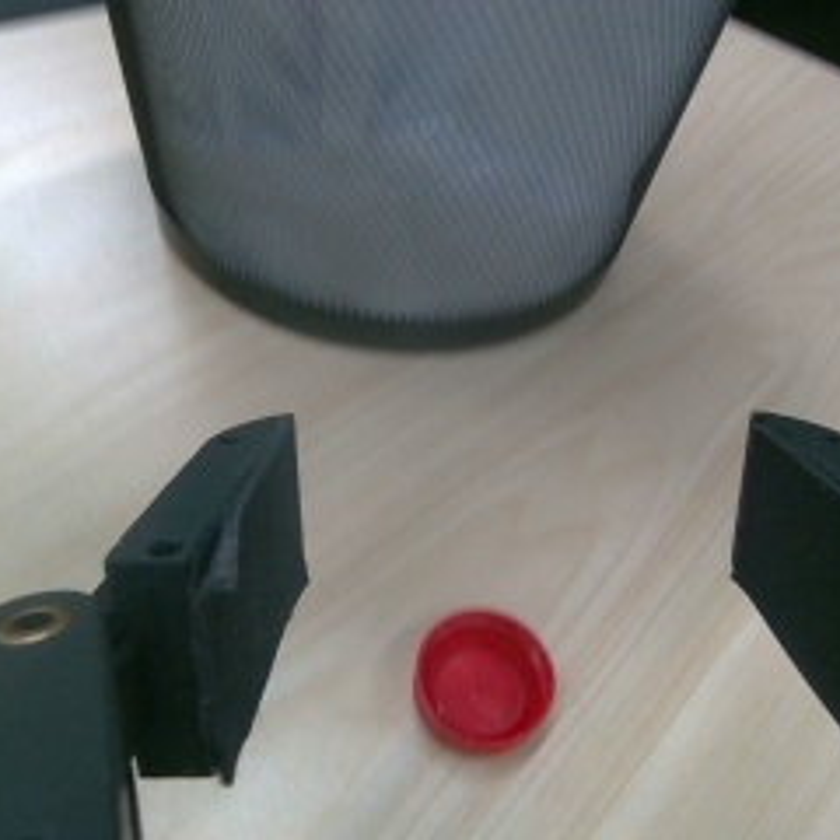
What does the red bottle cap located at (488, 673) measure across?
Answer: 3.2 cm
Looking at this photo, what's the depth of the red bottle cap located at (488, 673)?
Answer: 18.4 cm
